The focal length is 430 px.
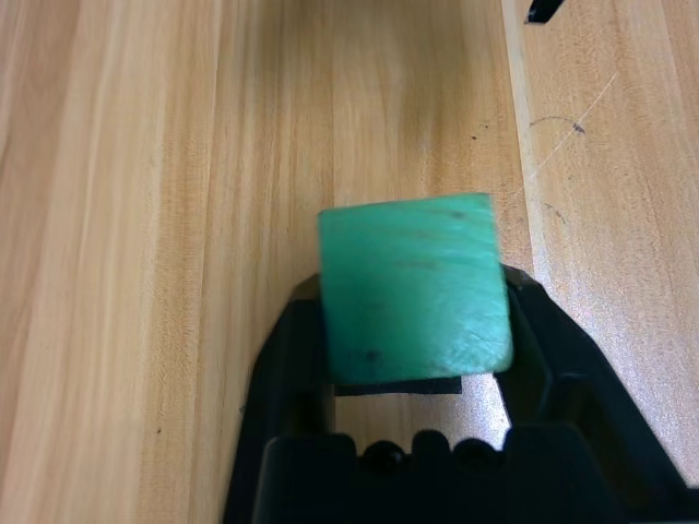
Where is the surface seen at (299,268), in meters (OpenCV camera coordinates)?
(-0.021, 0.001, 0.182)

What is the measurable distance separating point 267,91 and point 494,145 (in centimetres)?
10.7

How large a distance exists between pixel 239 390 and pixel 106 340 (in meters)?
0.064

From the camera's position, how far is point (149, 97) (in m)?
0.209

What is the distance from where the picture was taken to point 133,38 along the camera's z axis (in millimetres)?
218

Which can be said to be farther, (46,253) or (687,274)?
(46,253)

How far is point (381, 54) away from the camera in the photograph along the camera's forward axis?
20.1cm

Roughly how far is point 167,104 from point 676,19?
234 mm

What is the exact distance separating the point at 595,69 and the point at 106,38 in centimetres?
23.7

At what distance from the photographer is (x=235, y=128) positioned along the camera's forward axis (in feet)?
0.658

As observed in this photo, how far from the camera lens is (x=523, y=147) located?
0.601ft

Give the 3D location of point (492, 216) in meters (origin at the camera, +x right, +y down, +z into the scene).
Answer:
(0.034, -0.011, 0.101)

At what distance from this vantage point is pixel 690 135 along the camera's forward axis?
0.580 feet

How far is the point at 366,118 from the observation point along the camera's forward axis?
0.194 meters

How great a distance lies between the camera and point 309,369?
0.086 meters

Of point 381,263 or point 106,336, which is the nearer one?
point 381,263

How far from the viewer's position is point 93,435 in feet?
0.575

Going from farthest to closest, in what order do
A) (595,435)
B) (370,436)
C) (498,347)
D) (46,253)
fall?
(46,253), (370,436), (498,347), (595,435)

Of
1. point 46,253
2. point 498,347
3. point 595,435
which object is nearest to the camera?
point 595,435

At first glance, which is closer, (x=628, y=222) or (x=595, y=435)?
(x=595, y=435)

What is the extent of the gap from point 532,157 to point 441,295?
0.372ft

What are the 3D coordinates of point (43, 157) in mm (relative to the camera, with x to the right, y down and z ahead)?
(-149, -52, 208)

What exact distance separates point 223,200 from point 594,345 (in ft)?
0.516
